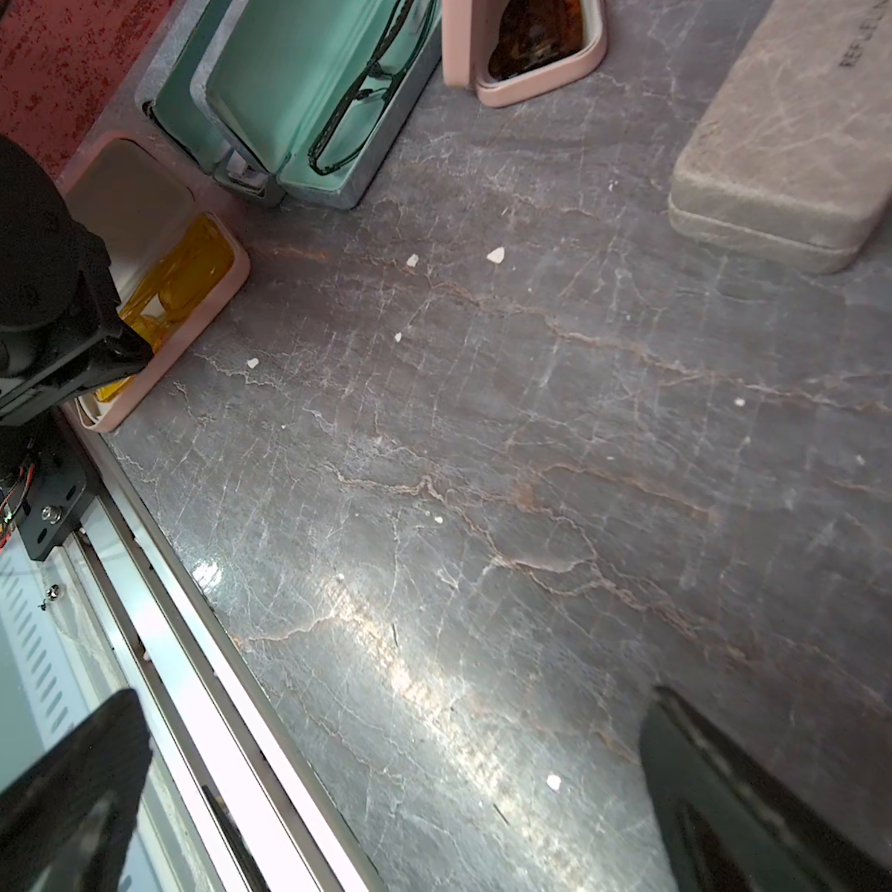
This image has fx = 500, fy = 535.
end effector tip to the open teal case at (273, 83) distance ... 34 cm.
